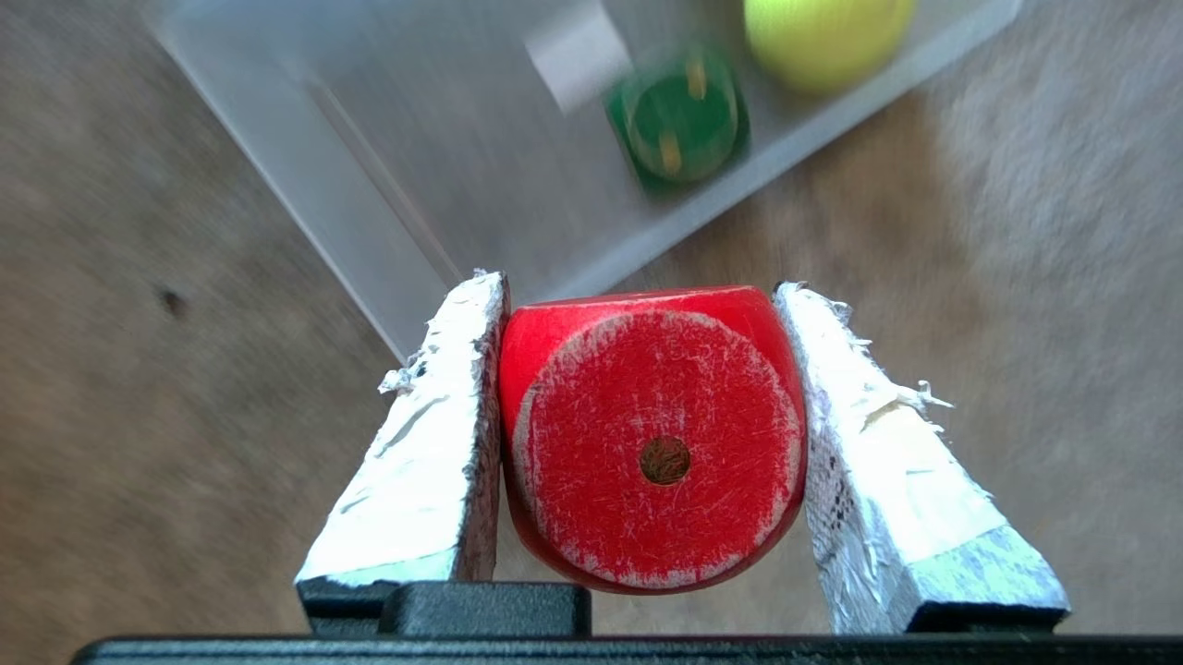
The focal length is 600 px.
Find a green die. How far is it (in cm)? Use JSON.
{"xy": [679, 121], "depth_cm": 25.3}
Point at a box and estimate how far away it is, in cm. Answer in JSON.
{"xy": [369, 185], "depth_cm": 31.0}
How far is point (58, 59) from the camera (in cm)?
31.2
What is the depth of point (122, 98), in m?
0.313
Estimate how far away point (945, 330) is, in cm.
31.3
